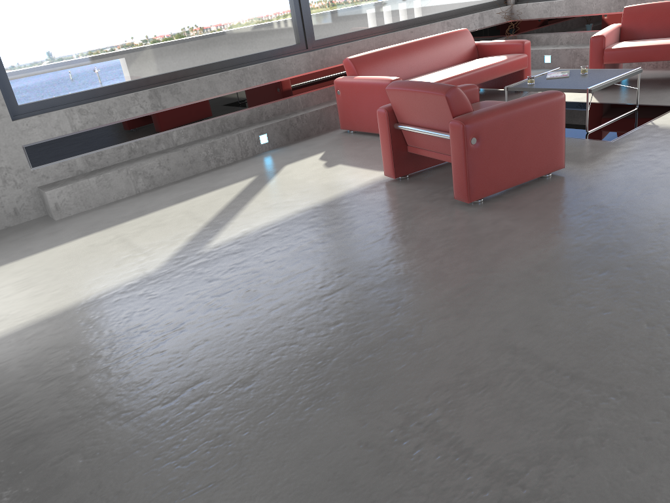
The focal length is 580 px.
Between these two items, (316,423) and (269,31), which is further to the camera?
(269,31)

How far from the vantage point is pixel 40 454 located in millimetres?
2535

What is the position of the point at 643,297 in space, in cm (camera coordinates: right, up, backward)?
(156, -23, -293)

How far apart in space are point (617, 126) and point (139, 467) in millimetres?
5393

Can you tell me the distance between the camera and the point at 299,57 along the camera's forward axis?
7412 mm

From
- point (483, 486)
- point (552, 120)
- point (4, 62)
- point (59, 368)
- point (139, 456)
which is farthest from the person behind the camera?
point (4, 62)

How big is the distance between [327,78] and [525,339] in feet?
19.0

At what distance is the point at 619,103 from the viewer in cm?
658

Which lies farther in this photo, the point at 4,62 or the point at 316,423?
the point at 4,62

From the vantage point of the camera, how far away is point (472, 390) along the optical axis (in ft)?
8.16

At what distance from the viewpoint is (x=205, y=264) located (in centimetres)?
417

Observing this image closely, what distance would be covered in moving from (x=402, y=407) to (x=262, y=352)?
875 millimetres

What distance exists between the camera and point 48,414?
2.79m

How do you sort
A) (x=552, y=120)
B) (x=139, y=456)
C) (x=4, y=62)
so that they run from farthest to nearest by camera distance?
(x=4, y=62) → (x=552, y=120) → (x=139, y=456)

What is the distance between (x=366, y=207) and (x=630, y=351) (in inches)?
99.6

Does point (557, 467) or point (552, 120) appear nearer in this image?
point (557, 467)

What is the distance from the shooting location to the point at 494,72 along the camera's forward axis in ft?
23.8

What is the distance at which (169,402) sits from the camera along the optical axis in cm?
274

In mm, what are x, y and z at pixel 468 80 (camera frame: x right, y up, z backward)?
(1612, 2053, -6990)

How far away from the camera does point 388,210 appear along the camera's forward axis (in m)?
4.60

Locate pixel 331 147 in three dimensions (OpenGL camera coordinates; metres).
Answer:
(-0.04, 1.20, -6.72)

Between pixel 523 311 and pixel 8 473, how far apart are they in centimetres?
250

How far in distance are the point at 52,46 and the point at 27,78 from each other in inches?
15.9
